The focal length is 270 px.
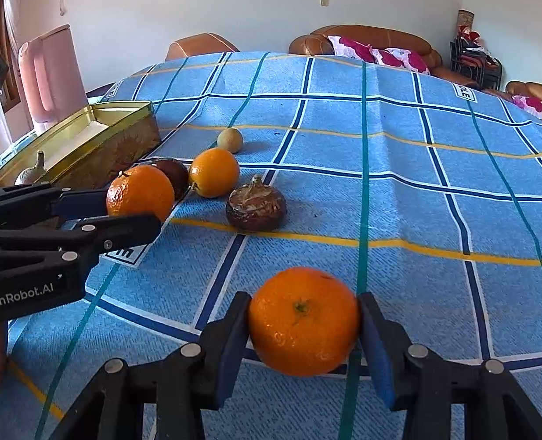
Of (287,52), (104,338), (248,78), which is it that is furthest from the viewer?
(287,52)

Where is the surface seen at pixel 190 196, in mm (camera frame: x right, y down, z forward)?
(-65, -19, 210)

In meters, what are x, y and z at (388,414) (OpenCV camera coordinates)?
(0.049, 0.085, 0.087)

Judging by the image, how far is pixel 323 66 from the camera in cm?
33.3

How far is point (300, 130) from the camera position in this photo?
28.5cm

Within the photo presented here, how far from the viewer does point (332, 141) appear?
0.264 meters

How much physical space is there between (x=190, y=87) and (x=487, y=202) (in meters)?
0.428

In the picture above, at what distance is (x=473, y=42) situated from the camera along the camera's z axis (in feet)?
7.427

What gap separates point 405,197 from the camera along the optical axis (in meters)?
0.190

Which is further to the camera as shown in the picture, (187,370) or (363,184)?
(363,184)

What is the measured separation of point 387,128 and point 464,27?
4167 mm

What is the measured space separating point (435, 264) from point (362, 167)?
11.2 centimetres

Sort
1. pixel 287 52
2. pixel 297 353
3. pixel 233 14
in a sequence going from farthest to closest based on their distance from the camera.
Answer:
1. pixel 287 52
2. pixel 233 14
3. pixel 297 353

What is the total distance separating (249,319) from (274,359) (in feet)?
0.062

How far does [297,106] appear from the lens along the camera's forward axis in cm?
32.4

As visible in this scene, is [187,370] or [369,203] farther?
[369,203]

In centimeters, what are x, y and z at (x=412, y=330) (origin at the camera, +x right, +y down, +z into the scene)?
(7.1, 5.7, 11.5)

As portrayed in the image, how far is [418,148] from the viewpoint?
248 millimetres

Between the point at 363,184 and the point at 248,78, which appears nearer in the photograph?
the point at 363,184

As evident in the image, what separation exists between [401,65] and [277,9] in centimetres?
132.7

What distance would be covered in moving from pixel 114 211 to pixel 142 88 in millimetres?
382

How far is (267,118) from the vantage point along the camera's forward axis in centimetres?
31.3

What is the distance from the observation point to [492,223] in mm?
163
